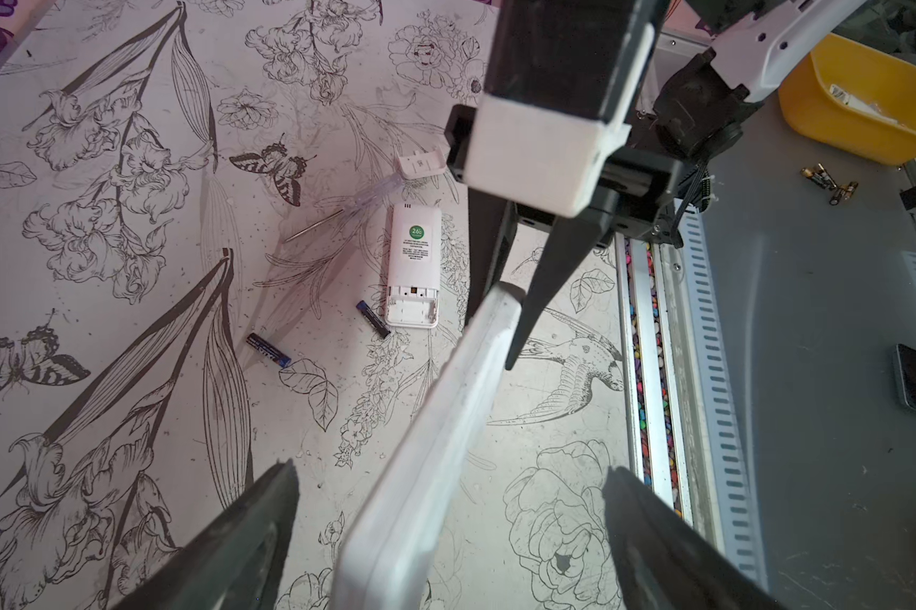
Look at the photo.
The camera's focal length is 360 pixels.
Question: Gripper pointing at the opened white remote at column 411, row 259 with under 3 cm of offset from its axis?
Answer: No.

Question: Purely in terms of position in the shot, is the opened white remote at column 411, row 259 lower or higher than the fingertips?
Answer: The opened white remote at column 411, row 259 is higher in the shot.

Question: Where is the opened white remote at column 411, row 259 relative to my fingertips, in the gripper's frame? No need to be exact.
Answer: The hand-frame displacement from the fingertips to the opened white remote at column 411, row 259 is 3 cm to the left, 6 cm down and 28 cm forward.

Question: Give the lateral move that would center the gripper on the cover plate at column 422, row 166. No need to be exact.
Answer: Seen from the wrist camera, the cover plate at column 422, row 166 is offset from the fingertips by 3 cm to the left.

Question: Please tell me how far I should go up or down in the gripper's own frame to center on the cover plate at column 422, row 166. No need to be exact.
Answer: In the end effector frame, the vertical misalignment between the approach axis and the cover plate at column 422, row 166 is 1 cm up.

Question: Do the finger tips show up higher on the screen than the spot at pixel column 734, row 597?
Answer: Yes.

